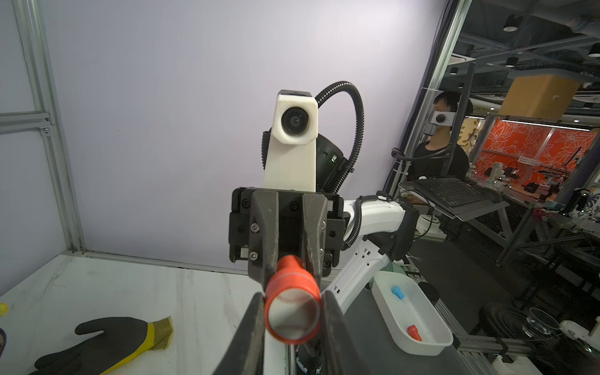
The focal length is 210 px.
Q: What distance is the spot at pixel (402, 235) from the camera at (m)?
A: 0.440 metres
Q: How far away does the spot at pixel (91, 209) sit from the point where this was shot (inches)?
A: 26.9 inches
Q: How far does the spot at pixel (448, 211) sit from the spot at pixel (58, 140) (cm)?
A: 110.7 centimetres
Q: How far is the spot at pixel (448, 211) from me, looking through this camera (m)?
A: 0.575 metres
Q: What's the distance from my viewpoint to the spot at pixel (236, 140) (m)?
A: 0.632 metres
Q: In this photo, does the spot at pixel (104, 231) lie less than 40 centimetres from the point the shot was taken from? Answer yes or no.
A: no
